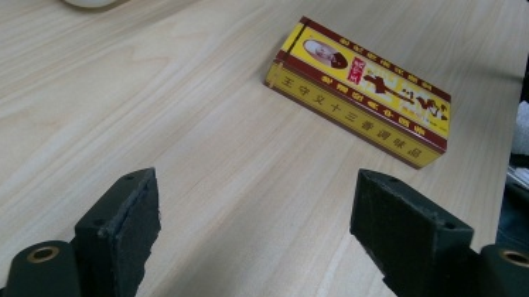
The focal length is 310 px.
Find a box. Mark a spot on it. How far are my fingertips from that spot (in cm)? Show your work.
Where the fingertips would meet: pixel (255, 189), depth ≈ 11.4 cm
Box: pixel (327, 74), depth ≈ 19.3 cm
Forward = object depth - fingertip depth = 19.3 - 11.4 = 7.9 cm
Right of the fingertips ≈ 5.2 cm
Down from the fingertips ≈ -6.7 cm
Distance = √(forward² + right² + down²) = √(7.9² + 5.2² + (-6.7)²) = 11.6 cm
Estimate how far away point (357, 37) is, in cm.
26.4
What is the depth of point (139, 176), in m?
0.091
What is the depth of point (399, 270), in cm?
7.8
